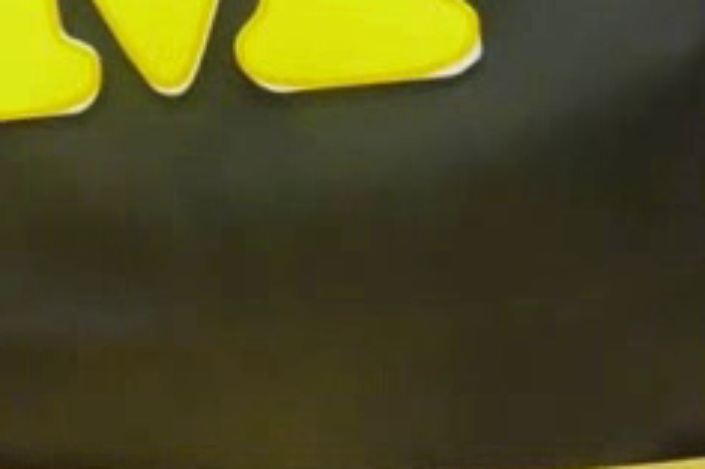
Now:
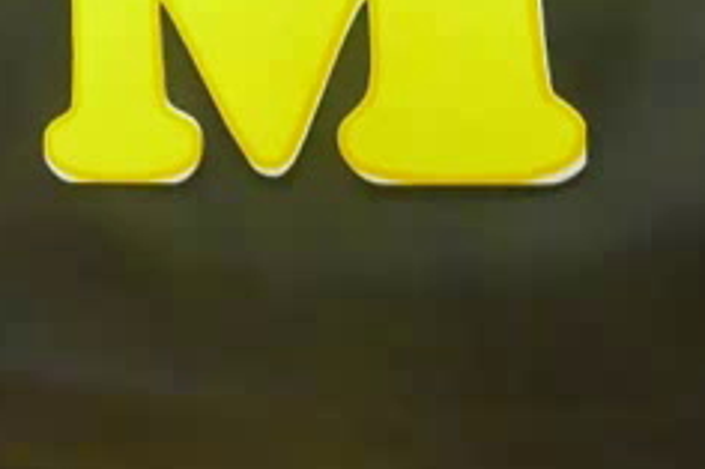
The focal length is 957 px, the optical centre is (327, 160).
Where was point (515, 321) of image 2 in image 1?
[429, 222]
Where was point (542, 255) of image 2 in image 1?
[447, 152]
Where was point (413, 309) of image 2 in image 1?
[327, 219]
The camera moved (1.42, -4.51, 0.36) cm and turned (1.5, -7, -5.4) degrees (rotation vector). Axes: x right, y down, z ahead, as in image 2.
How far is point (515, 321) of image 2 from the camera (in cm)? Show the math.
In image 1: (429, 222)
Lens distortion: too large to triangulate
Depth ≈ 58.8 cm
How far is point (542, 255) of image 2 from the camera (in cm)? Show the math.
In image 1: (447, 152)
Lens distortion: too large to triangulate
Depth ≈ 56.9 cm
